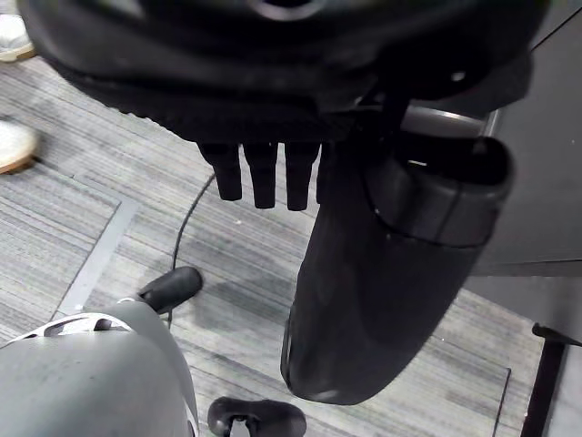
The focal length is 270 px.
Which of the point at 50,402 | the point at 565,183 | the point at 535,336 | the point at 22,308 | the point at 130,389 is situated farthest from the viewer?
the point at 535,336

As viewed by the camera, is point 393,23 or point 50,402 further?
point 50,402

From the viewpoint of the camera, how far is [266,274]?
0.596m

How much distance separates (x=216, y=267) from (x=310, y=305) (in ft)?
1.786

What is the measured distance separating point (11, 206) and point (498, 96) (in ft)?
2.681

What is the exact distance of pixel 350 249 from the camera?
0.208 ft

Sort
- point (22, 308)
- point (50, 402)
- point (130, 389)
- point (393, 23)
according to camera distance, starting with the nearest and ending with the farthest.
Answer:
1. point (393, 23)
2. point (50, 402)
3. point (130, 389)
4. point (22, 308)

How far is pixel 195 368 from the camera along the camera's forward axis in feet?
1.799

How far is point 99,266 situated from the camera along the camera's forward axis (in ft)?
1.876

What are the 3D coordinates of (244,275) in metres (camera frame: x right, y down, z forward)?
(-0.128, 0.095, 0.588)

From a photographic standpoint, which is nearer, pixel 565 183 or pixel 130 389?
pixel 130 389

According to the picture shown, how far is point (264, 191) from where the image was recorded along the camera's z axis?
15.8cm

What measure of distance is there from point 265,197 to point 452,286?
0.120m

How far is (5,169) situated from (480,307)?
42.83 inches

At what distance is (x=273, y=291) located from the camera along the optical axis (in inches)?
23.33

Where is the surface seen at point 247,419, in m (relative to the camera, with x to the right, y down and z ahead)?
(-0.110, 0.366, 0.541)

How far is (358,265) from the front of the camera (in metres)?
0.063

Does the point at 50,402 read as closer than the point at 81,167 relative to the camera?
Yes

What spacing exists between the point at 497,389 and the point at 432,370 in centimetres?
16.8

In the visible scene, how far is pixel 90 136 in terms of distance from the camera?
59.9cm

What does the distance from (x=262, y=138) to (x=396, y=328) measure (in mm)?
58

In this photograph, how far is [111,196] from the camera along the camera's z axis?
1.934ft

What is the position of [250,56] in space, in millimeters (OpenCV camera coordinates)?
(-9, -29, 46)
